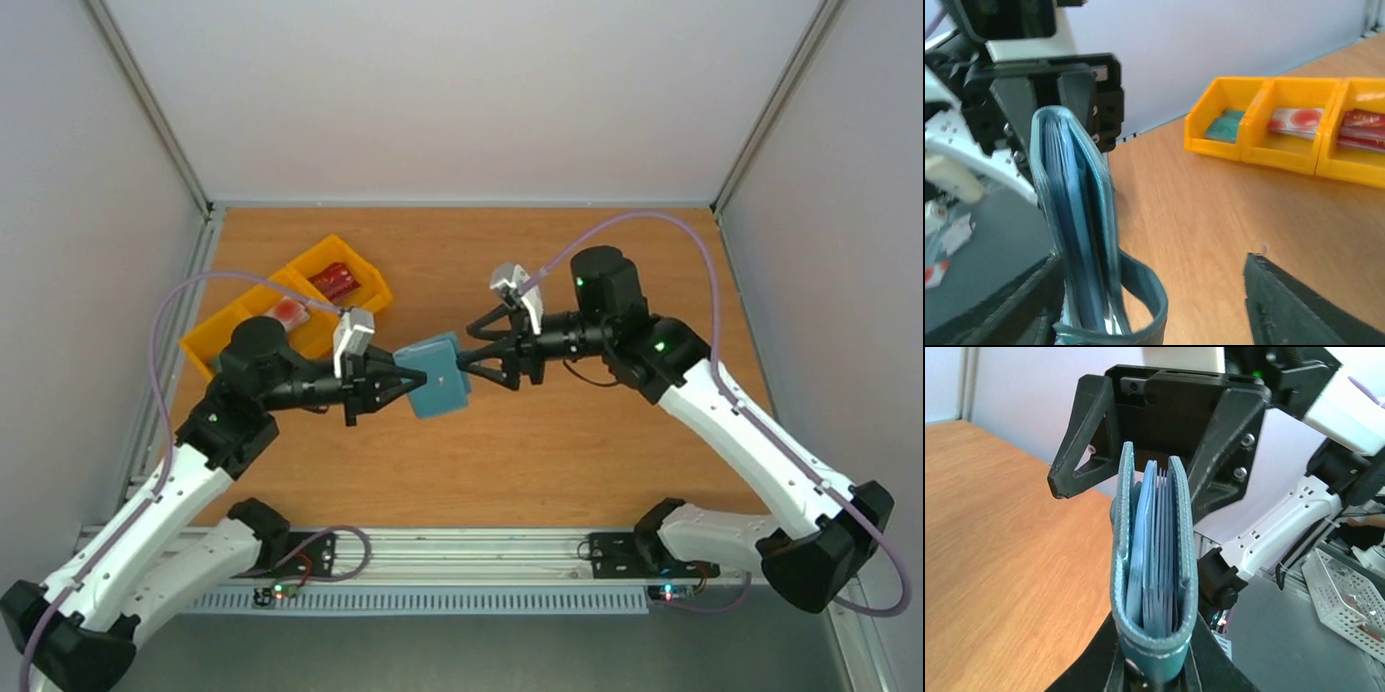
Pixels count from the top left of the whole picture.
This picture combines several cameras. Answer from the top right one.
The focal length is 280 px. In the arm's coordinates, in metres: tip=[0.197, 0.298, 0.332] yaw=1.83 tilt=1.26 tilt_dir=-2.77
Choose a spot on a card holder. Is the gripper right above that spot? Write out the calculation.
Card holder: pixel (1072, 223)
Going straight down, the gripper lands at: (1161, 279)
Gap right in the image ≈ -0.020 m
Gap up in the image ≈ 0.008 m
Image right, in the arm's axes = (cos(yaw), sin(yaw)) = (cos(1.83), sin(1.83)) = (-0.256, 0.967)
Image up, in the arm's axes = (-sin(yaw), cos(yaw)) = (-0.967, -0.256)
Move = gap right · image right + gap up · image up = -0.020 · (-0.256, 0.967) + 0.008 · (-0.967, -0.256) = (-0.003, -0.021) m
Goal = tip + move = (0.197, 0.298) + (-0.003, -0.021) = (0.194, 0.277) m
Distance to move = √((-0.003)² + (-0.021)²) = 0.021 m
Lined up (within 0.02 m)? 0.021 ≥ 0.02, so no
